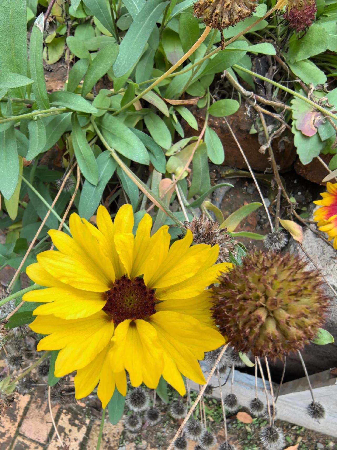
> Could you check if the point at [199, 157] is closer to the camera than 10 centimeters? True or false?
false
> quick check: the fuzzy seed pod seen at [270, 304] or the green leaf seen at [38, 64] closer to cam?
In the depth comparison of the fuzzy seed pod seen at [270, 304] and the green leaf seen at [38, 64], the closer one is the fuzzy seed pod.
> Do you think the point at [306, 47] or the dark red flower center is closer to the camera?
Between the point at [306, 47] and the dark red flower center, the one more in the foreground is the dark red flower center.
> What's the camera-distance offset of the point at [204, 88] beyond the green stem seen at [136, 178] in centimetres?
Along the optical axis, the point at [204, 88] is offset behind the green stem seen at [136, 178] by 4.5 centimeters.
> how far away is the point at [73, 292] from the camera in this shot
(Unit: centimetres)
The depth of the point at [73, 292] is 16.6 centimeters.
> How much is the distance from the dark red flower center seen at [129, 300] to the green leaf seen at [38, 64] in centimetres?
The direct distance between the dark red flower center seen at [129, 300] and the green leaf seen at [38, 64] works out to 10.5 centimeters.
